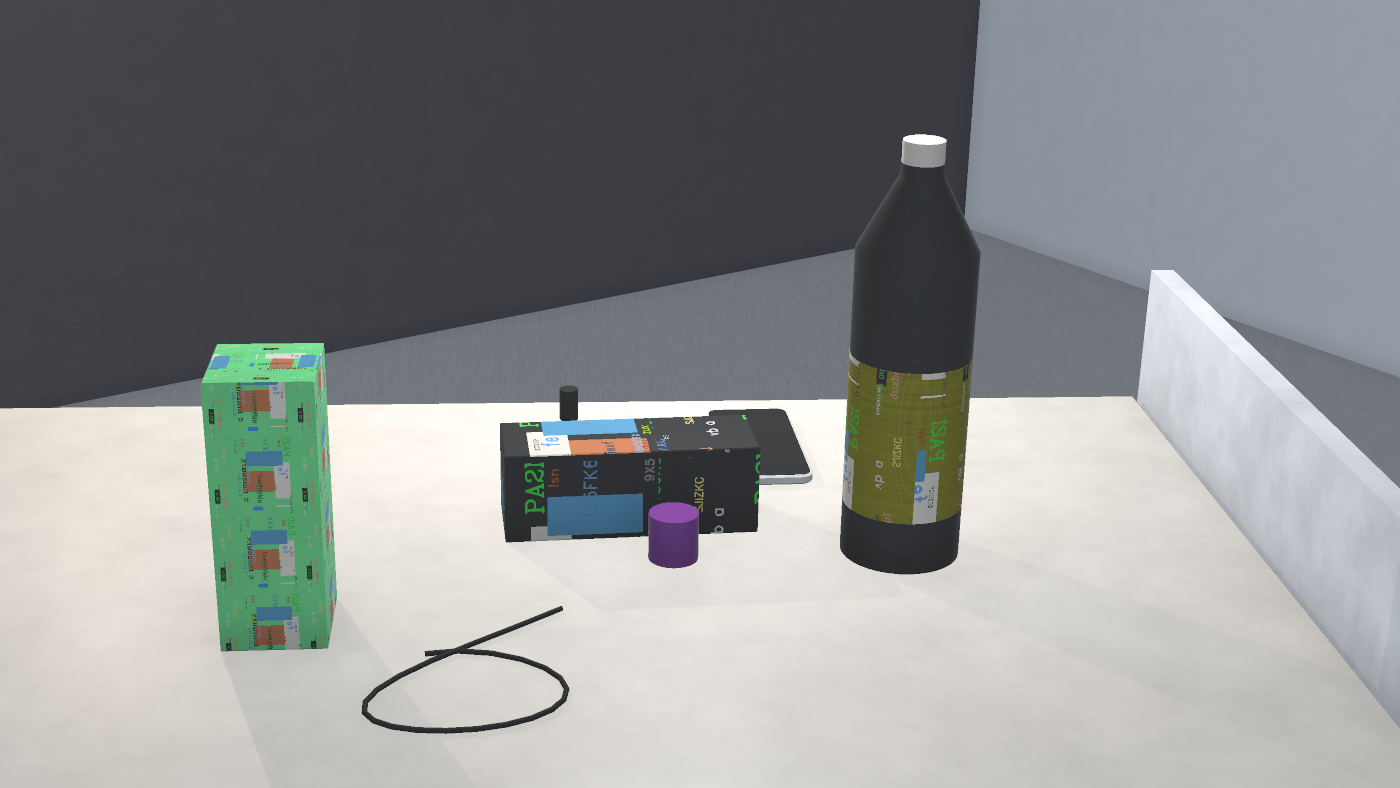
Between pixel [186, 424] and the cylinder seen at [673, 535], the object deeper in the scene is pixel [186, 424].
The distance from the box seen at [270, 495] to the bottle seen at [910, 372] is 1.5ft.
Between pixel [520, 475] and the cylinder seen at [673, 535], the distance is 0.4ft.
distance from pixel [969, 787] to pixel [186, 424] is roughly 2.6ft
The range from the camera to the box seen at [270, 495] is 4.1ft.
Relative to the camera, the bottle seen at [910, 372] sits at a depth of 4.4ft.
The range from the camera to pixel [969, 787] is 3.7ft.
